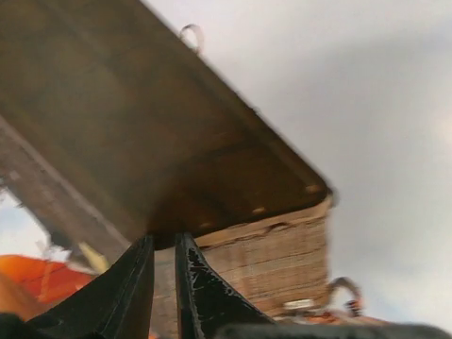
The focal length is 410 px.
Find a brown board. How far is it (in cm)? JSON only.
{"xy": [46, 35], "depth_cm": 12.5}
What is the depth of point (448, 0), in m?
0.117
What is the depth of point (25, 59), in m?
0.128
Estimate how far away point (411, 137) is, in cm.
13.1
